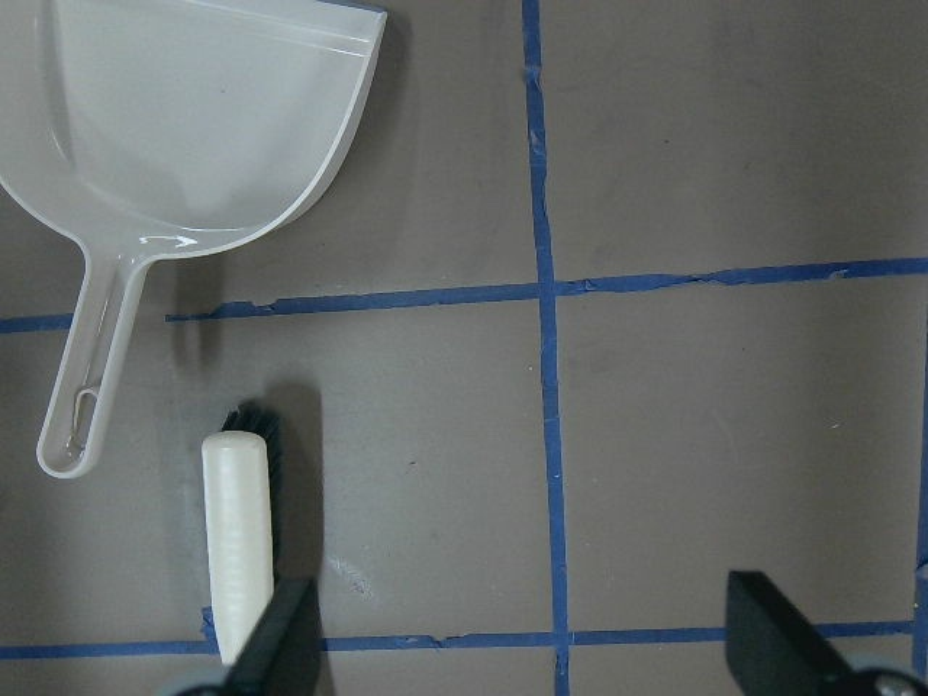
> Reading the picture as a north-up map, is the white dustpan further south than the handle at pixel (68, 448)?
No.
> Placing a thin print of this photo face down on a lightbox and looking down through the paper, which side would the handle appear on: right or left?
Right.
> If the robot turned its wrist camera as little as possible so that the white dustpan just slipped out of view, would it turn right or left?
Right.
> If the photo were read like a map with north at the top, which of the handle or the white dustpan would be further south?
The handle.
